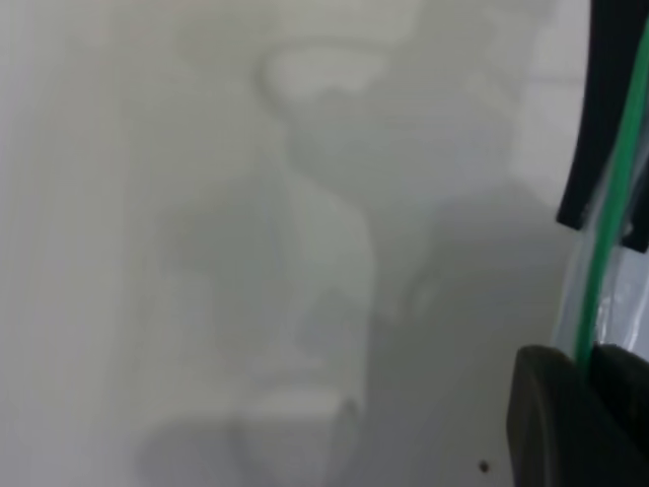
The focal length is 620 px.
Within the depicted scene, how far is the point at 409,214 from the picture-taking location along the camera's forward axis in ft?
0.99

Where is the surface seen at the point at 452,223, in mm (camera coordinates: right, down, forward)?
(59, -13, 302)

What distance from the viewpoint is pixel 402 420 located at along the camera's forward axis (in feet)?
0.88

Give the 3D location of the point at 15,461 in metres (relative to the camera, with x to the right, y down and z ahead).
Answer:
(-0.123, 0.082, 0.244)

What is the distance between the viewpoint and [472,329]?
28.5 centimetres

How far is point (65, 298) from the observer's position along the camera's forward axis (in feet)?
0.89

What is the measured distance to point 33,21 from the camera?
0.30 m

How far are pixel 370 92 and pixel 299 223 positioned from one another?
0.276ft

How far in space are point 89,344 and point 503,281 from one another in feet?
0.61

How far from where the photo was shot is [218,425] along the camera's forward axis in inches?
10.20

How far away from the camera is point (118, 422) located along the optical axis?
0.25 m

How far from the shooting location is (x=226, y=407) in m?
0.26

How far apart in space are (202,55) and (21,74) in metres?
0.09

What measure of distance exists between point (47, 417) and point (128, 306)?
54 mm

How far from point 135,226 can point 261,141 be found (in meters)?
0.07

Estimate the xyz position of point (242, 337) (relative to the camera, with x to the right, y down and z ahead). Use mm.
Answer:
(-39, 38, 272)

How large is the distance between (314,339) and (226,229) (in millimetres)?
66

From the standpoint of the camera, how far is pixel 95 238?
11.10 inches
